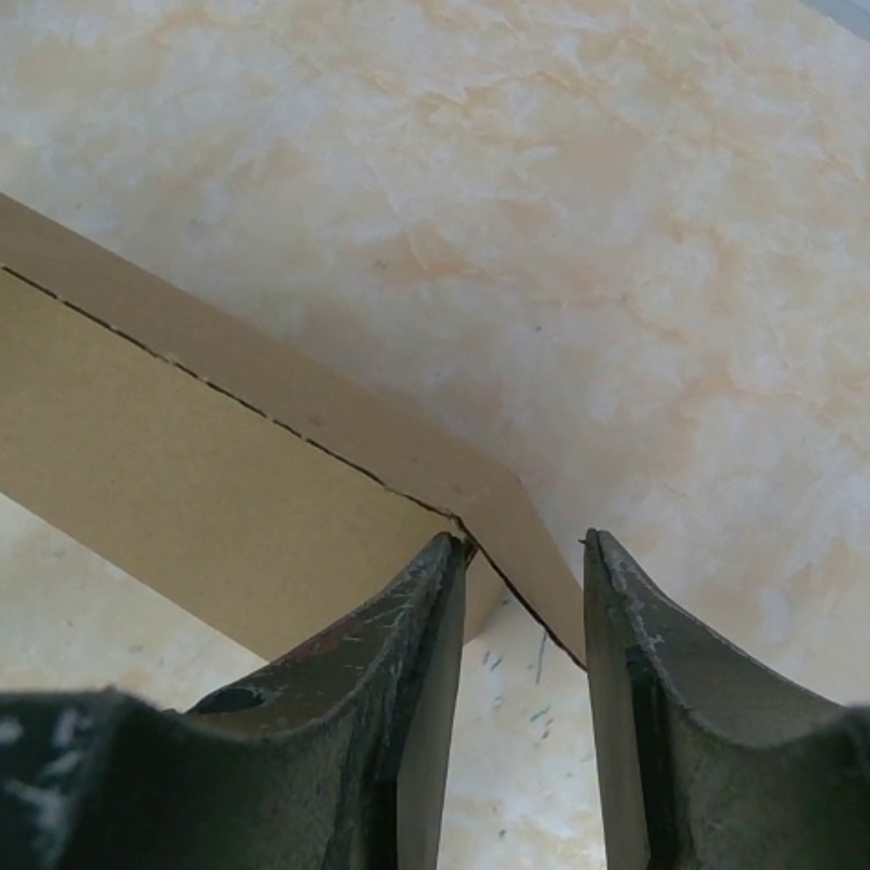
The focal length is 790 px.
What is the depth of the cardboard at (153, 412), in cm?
19.2
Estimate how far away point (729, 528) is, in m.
0.375
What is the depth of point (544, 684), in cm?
36.0
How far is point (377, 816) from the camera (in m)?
0.071
